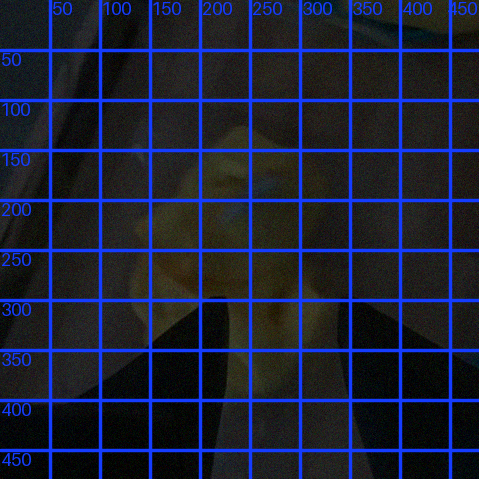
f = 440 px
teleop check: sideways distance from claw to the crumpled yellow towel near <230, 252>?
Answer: Left by 2.0 centimetres
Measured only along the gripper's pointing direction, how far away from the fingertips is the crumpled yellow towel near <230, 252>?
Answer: ~10.8 centimetres
